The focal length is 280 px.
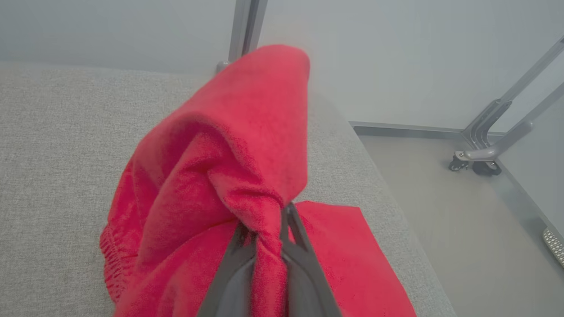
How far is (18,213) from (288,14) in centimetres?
63.5

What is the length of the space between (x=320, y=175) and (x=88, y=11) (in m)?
0.559

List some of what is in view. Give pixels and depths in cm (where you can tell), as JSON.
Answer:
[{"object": "pale floor", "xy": [468, 213], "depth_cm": 82.2}, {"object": "garment", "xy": [231, 152]}]

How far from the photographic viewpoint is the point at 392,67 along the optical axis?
842mm

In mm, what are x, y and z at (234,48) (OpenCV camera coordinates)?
(-115, -262, 684)

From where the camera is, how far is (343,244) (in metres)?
0.244

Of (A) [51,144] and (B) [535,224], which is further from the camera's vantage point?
(B) [535,224]

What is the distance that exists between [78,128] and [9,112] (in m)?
0.068

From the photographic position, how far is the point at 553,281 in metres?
0.736

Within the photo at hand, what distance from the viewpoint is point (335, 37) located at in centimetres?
73.5

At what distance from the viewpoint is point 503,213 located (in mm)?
869

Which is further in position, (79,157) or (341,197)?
(341,197)

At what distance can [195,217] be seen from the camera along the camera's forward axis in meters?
0.098

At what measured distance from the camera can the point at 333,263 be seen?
0.223 metres

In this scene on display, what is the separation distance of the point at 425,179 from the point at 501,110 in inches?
16.17

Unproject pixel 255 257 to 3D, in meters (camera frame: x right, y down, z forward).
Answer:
(-0.007, 0.028, 0.076)

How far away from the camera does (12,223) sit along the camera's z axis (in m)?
0.185

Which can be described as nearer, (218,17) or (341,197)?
(341,197)
